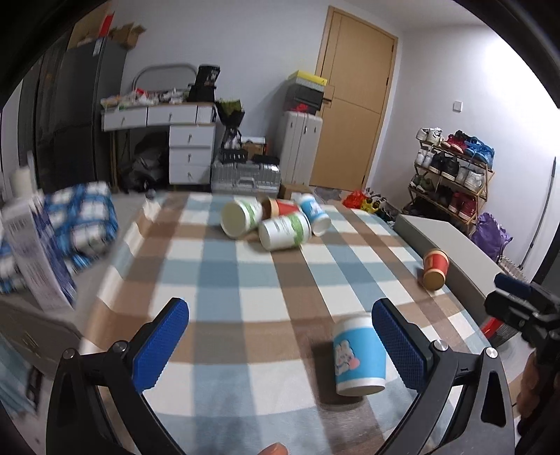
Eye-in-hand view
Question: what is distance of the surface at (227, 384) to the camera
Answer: 0.189 metres

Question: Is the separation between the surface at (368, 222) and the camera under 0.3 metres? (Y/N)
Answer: N

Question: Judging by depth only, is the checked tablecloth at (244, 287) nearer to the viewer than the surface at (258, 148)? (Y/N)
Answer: Y

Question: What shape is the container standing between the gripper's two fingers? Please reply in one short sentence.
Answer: It is a cylinder.

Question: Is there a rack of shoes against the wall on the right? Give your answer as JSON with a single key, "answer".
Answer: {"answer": "yes"}

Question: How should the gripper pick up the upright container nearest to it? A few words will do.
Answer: Grip its sides gently, keeping it upright.

